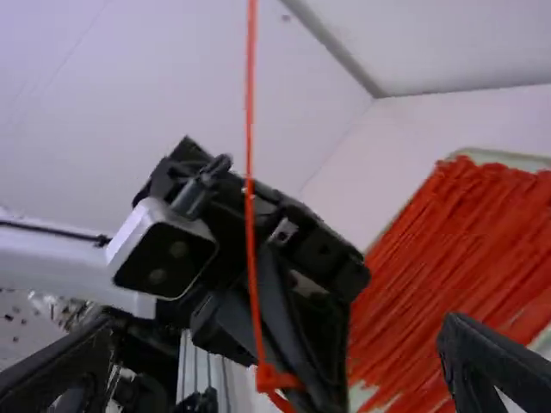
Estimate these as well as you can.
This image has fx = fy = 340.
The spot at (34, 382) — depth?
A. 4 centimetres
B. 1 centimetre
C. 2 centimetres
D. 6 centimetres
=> D. 6 centimetres
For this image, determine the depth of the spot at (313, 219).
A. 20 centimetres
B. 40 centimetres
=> A. 20 centimetres
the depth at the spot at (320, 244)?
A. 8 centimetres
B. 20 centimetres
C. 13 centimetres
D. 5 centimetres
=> B. 20 centimetres
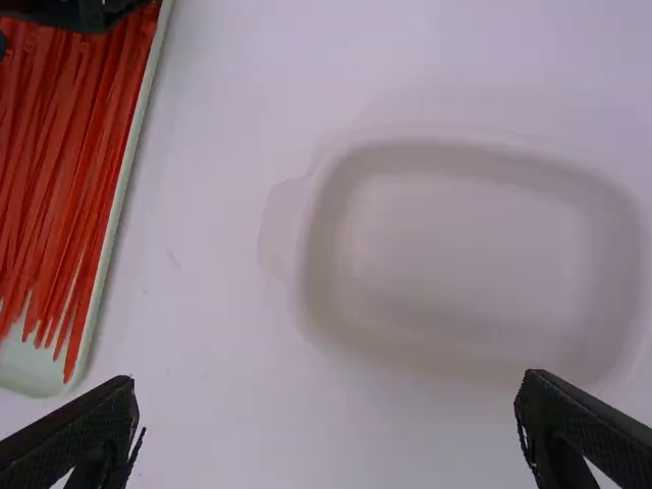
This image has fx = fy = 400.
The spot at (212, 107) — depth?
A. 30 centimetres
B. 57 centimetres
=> A. 30 centimetres
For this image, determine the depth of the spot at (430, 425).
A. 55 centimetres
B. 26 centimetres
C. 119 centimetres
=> B. 26 centimetres
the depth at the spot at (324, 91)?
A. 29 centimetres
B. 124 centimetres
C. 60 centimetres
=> A. 29 centimetres
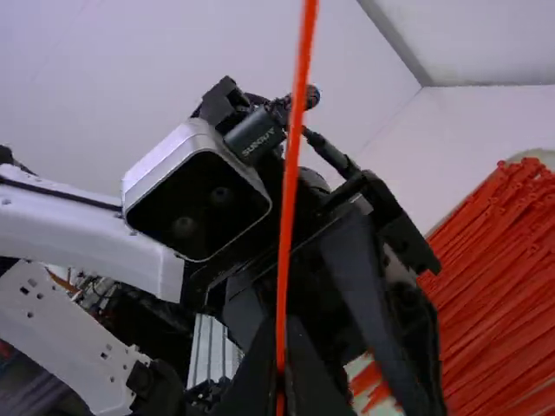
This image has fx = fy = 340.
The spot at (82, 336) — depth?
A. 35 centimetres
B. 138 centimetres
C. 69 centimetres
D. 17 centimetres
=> A. 35 centimetres
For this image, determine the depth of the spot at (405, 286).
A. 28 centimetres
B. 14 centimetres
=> B. 14 centimetres
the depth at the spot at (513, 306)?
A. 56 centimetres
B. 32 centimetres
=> B. 32 centimetres
